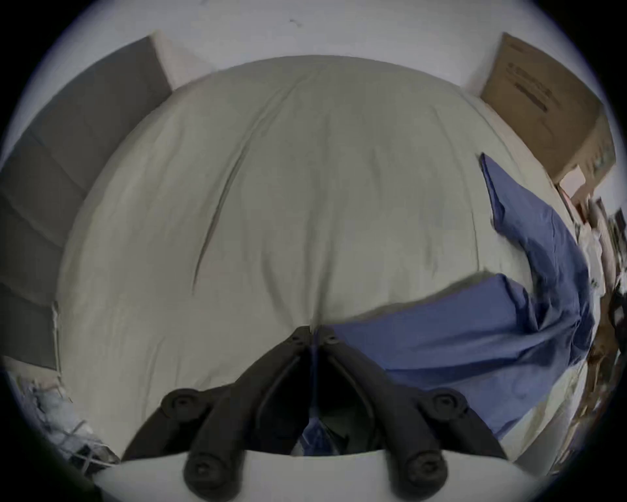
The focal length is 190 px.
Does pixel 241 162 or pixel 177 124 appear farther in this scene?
pixel 177 124

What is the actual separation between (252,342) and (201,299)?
0.051m

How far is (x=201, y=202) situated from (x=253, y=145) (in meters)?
0.088

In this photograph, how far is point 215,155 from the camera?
18.1cm

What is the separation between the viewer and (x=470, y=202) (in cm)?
14.7

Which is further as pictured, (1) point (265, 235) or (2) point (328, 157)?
(2) point (328, 157)

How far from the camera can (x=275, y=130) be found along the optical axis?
19.2 centimetres

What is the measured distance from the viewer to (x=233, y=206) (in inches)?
5.86

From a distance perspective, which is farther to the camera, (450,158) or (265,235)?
(450,158)

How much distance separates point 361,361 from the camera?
71 millimetres

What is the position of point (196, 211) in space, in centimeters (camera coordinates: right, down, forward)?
(-11.0, -3.8, 15.0)

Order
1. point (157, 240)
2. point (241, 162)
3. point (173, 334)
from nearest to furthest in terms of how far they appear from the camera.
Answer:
point (173, 334) → point (157, 240) → point (241, 162)

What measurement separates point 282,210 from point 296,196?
0.69 inches

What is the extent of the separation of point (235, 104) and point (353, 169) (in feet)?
0.869

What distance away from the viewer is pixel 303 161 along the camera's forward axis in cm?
16.6

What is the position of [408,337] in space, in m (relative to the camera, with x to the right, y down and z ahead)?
(0.067, 0.061, 0.112)

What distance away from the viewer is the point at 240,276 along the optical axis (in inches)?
4.95

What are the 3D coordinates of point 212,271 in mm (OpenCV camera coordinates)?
(-77, 15, 127)

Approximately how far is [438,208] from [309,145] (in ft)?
0.471

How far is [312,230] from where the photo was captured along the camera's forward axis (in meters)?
0.137

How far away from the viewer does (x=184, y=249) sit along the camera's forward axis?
0.443ft

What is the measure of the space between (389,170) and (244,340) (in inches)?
7.50

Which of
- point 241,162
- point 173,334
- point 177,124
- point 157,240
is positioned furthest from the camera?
point 177,124
